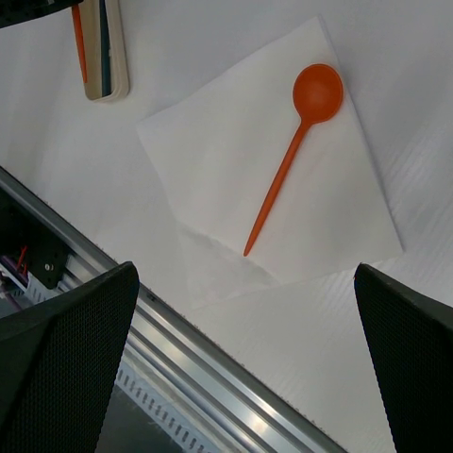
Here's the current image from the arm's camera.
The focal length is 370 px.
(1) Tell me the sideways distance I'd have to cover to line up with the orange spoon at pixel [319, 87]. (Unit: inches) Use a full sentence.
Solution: The horizontal offset in the image from the tool tip to the orange spoon at pixel [319, 87] is 2.2 inches to the right.
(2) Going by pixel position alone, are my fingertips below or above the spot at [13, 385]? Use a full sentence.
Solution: The fingertips appear above the spot at [13, 385] in the photo.
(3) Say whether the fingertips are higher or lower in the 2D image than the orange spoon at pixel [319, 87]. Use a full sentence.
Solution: The fingertips are lower in the 2D image.
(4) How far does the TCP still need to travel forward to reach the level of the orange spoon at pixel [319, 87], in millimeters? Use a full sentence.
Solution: Only counting the approach direction, the orange spoon at pixel [319, 87] is forward of the fingertip plane by 180 millimeters.
